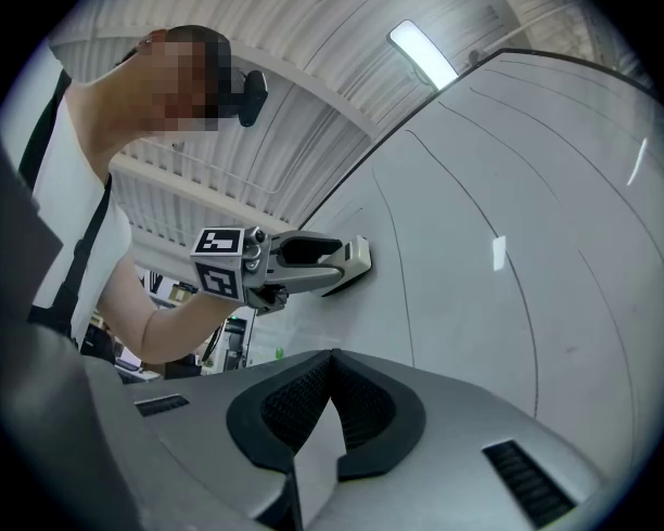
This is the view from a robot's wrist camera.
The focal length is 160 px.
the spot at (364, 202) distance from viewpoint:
0.319m
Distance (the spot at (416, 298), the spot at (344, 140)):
1.645m
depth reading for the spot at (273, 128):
1.187m
